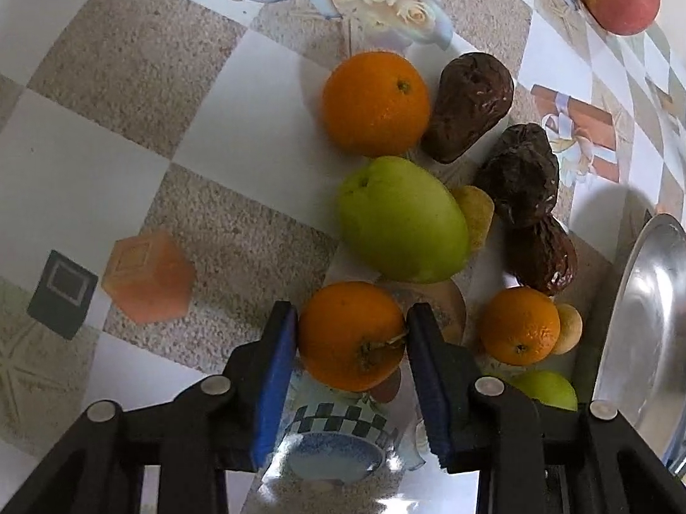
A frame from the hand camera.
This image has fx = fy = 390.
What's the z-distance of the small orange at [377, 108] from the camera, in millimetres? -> Around 122 millimetres
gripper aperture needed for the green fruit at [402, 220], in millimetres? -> Around 34 millimetres
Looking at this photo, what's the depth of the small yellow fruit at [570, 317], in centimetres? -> Around 16.6 centimetres
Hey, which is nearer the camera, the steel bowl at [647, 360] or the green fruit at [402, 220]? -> The green fruit
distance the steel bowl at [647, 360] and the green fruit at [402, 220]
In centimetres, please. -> Around 30.4 centimetres
